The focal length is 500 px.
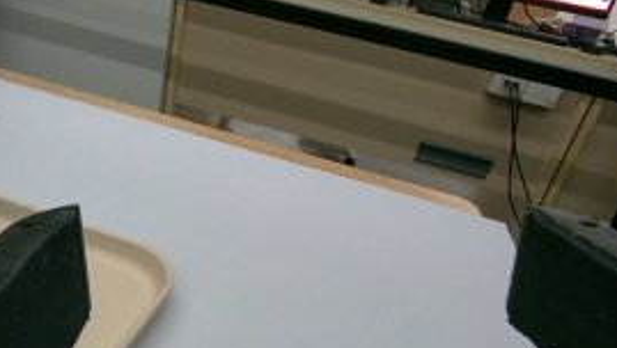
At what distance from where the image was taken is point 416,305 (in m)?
0.303

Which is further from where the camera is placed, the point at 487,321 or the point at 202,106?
the point at 202,106

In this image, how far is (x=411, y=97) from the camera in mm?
1427

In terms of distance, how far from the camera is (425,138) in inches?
57.48

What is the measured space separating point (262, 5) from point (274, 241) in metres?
0.882

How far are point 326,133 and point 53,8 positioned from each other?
91.5 cm

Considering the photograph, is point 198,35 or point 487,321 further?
point 198,35

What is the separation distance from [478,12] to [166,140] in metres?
1.529

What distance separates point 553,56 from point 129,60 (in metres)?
1.152

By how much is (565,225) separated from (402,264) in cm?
26.1

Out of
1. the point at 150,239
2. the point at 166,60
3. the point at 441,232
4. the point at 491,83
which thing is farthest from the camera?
the point at 166,60

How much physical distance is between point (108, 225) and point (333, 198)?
0.613 feet

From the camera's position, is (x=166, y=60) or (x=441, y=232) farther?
(x=166, y=60)

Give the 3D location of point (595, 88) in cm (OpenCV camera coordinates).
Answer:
(57.1, -17.1, 107.1)

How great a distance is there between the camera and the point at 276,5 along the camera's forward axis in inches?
43.24

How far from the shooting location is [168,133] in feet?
1.517

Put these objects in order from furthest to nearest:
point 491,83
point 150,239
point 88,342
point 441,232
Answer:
1. point 491,83
2. point 441,232
3. point 150,239
4. point 88,342

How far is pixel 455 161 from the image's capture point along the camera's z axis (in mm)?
1468

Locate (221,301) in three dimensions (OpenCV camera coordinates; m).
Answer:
(-0.047, 0.068, 0.261)

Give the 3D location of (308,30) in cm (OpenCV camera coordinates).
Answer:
(-0.4, -39.8, 141.2)

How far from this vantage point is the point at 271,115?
1523 mm

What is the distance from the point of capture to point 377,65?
4.631 feet

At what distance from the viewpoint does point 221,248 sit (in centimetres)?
30.9
